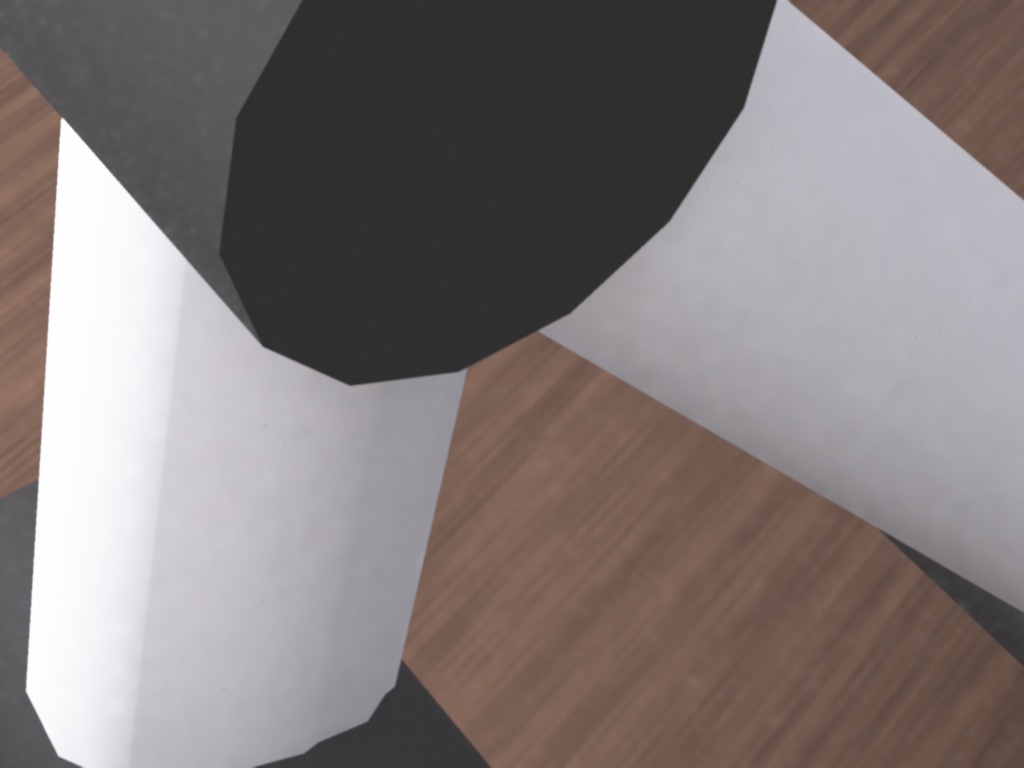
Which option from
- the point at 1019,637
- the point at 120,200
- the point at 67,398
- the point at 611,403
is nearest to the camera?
the point at 120,200

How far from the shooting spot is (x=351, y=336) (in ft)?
1.091

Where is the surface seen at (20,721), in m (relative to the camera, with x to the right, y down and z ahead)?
(-0.104, 0.071, 0.454)

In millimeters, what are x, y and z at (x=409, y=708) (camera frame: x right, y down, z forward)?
(-22, 70, 461)

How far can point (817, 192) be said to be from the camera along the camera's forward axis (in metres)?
0.389

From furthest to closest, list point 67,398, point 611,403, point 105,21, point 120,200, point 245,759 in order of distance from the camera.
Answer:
point 611,403 > point 245,759 > point 67,398 > point 120,200 > point 105,21

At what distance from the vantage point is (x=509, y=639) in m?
0.644

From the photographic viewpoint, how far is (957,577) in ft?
1.822

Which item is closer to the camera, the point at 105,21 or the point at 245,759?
the point at 105,21

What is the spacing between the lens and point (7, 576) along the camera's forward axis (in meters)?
0.470

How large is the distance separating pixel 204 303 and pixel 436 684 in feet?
0.973

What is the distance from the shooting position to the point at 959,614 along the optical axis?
0.652m

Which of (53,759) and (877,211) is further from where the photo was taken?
(53,759)

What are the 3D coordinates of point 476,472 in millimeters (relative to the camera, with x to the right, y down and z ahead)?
(-11, 28, 687)

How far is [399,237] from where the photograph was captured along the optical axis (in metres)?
0.324

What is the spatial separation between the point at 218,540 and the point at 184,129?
0.110 meters

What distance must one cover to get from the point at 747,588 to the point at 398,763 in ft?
0.778

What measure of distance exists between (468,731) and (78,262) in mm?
286

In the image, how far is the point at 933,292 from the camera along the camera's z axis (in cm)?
41.7

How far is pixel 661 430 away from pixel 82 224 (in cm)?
36.0

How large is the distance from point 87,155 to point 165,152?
0.053 metres

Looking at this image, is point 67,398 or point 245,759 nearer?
point 67,398

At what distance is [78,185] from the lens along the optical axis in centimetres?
36.2
